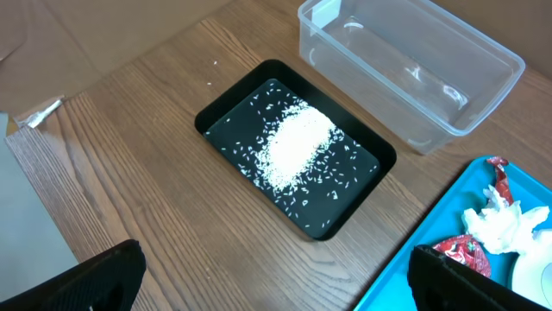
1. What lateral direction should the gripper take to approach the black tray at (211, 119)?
Left
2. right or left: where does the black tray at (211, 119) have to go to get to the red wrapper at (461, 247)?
Right
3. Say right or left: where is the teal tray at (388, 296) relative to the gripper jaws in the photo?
Right
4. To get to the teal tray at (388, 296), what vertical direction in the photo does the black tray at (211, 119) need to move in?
Down
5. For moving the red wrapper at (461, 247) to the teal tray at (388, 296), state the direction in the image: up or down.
Down
